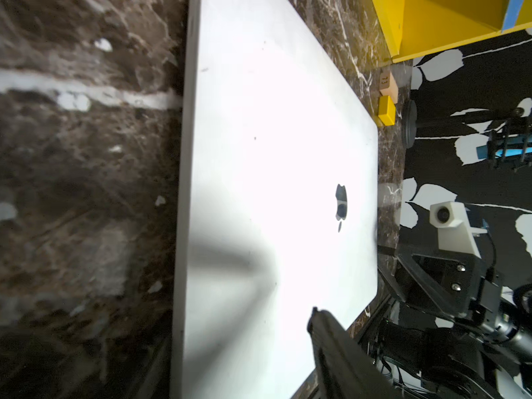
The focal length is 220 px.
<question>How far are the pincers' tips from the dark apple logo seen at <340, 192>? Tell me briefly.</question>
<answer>About 14.1 centimetres from the dark apple logo seen at <340, 192>.</answer>
